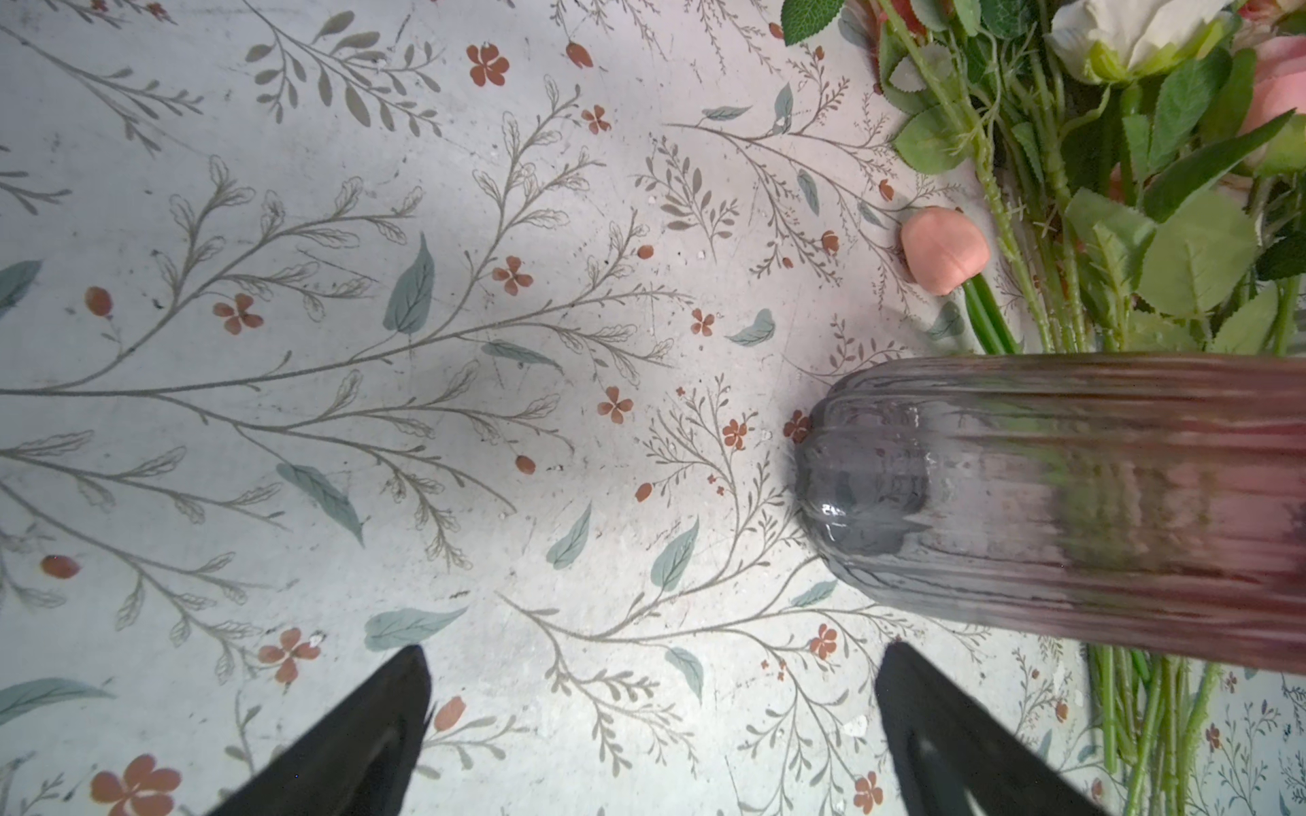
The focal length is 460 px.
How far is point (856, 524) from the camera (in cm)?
17.7
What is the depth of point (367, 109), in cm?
16.5
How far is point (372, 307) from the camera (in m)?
0.16
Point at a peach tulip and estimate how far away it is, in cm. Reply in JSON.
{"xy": [945, 247], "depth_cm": 22.7}
